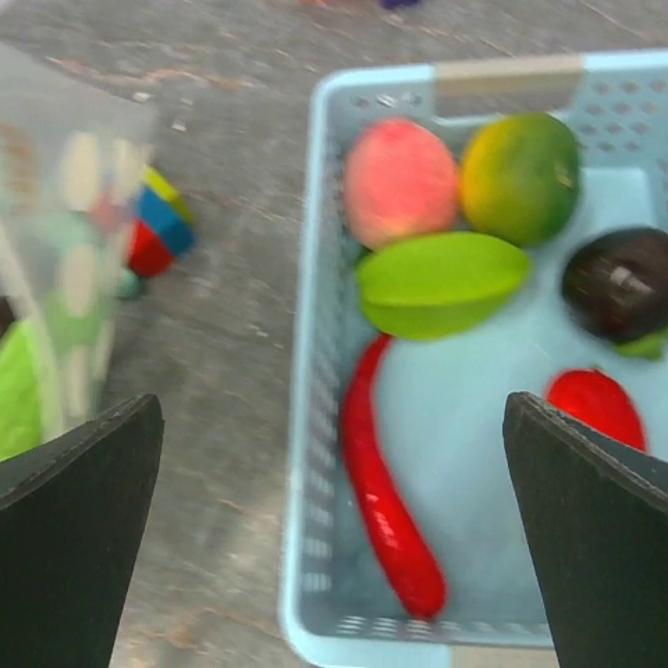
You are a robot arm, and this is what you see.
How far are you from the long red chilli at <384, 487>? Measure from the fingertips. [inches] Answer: ~6.4 inches
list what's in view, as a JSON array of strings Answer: ["light blue basket", "pinkish-orange round fruit", "green and orange mango", "green starfruit-like item", "dark brown round fruit", "long red chilli", "red round item", "clear plastic bag with items in it", "multicoloured striped object", "gripper fingers", "grey surface"]
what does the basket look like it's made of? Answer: light blue plastic
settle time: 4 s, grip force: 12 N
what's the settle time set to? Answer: The settle time is 4 s.
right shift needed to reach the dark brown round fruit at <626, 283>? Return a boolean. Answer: True
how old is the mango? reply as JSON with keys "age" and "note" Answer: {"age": null, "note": "can't tell the age from a photo"}
